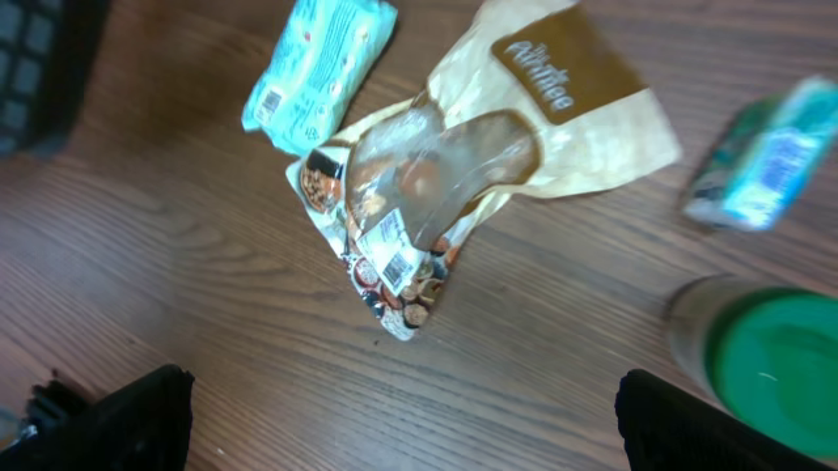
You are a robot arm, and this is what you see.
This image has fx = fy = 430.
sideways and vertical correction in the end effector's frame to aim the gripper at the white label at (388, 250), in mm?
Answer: It's 18mm left and 51mm down.
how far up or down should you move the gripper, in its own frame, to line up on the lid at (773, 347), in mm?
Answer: You'd move 44mm down.
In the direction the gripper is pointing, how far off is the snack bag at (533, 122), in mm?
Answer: About 163mm.
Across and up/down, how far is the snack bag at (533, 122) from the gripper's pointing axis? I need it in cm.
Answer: The gripper should go 6.3cm right and 3.0cm up.
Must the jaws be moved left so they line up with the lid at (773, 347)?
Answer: Nope
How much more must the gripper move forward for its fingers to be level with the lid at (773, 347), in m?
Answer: Roughly 0.067m ahead of the tips.
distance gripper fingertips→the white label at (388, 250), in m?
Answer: Around 0.177m, I'd say.
